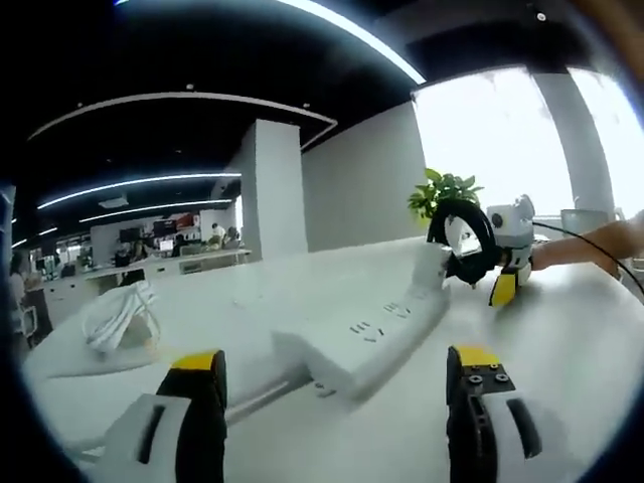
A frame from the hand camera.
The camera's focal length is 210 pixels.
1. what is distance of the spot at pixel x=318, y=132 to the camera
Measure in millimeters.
3106 mm
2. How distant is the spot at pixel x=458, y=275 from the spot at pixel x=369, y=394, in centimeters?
18.3 cm
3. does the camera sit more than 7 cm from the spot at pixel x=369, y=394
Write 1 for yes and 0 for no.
1
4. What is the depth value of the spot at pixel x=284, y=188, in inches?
107.4 in
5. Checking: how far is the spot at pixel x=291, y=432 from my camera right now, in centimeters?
8.0 cm
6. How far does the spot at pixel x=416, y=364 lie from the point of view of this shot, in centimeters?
13.1 cm
